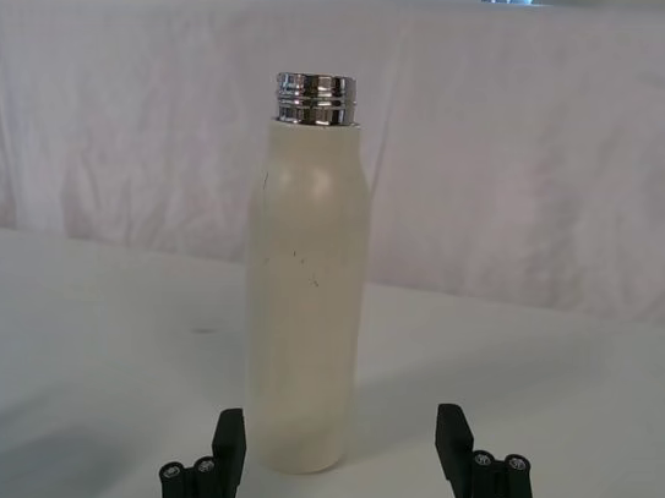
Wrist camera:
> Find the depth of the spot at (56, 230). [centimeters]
70.5
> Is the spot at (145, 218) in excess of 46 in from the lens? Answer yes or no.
No
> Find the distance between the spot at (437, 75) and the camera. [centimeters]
53.0
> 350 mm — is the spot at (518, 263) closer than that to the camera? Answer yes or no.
No
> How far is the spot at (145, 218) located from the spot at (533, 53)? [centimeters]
52.1
